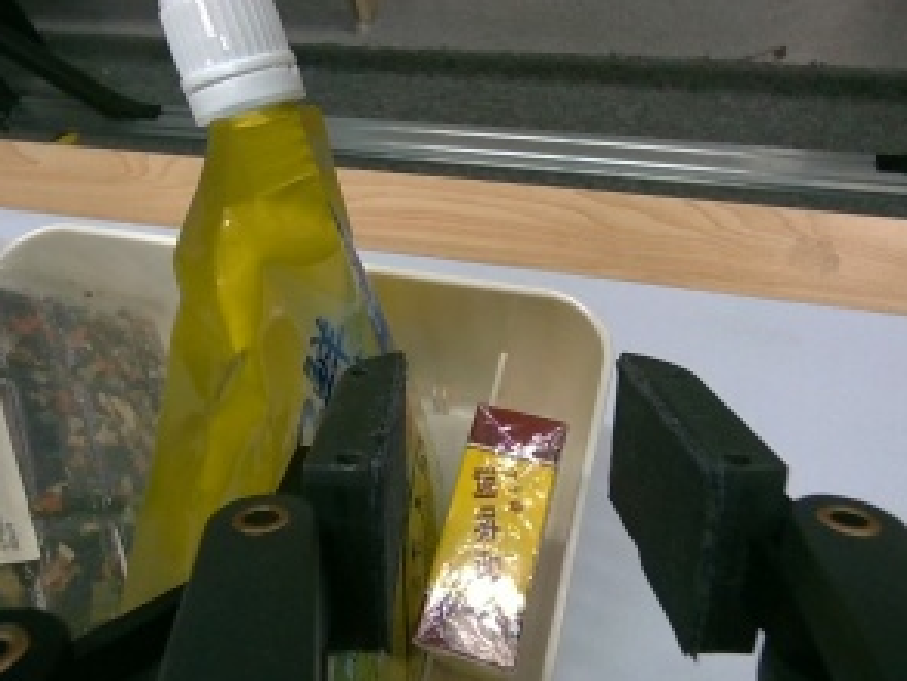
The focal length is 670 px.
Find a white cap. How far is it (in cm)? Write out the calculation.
Pixel: (221, 44)
Opposite edges: (175, 62), (282, 32)
Size in pixels = √((282 − 175)² + (62 − 32)²) = 111 px
True size ≈ 1.9 cm
Depth = focal length × true size / size in pixels = 670 × 1.9 / 111 = 11.5 cm
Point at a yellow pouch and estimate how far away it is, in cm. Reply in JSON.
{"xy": [249, 304], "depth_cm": 8.0}
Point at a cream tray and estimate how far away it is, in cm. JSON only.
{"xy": [574, 323], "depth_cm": 21.9}
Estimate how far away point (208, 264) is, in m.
0.08
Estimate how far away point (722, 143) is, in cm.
114.7
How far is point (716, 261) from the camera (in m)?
0.35
